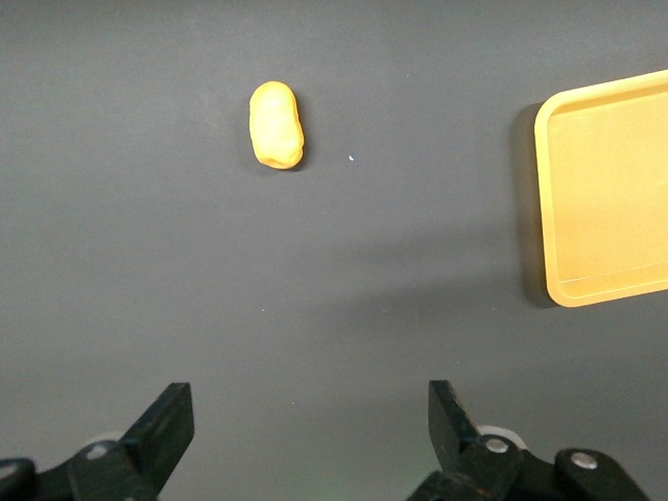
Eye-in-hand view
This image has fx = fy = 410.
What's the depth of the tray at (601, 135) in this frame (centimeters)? About 48.8 cm.
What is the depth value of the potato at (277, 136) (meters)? About 0.437 m.
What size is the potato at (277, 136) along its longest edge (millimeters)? About 92 mm.
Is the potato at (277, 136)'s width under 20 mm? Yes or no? No.
